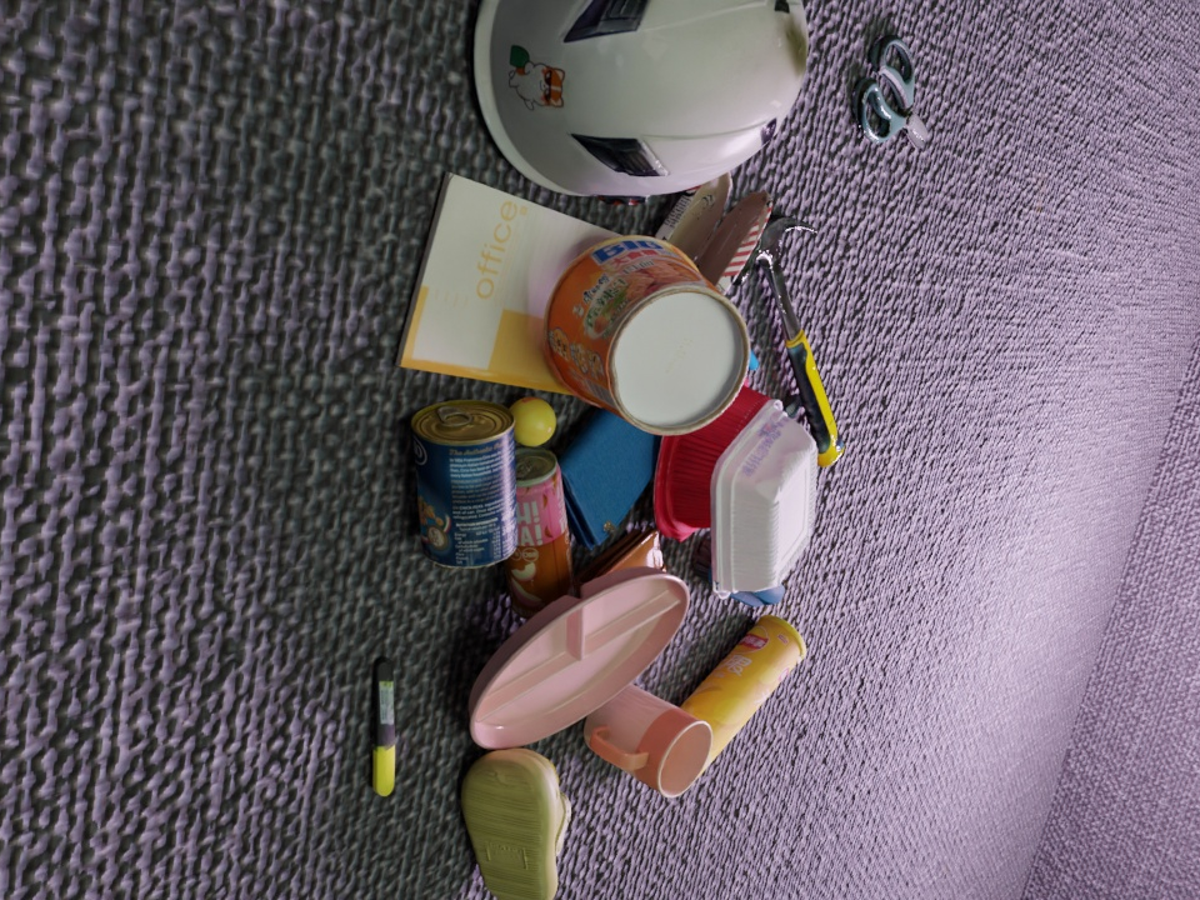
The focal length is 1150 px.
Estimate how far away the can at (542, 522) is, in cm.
96.8
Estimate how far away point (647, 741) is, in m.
1.113
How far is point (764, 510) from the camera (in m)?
1.070
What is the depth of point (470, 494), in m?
0.837
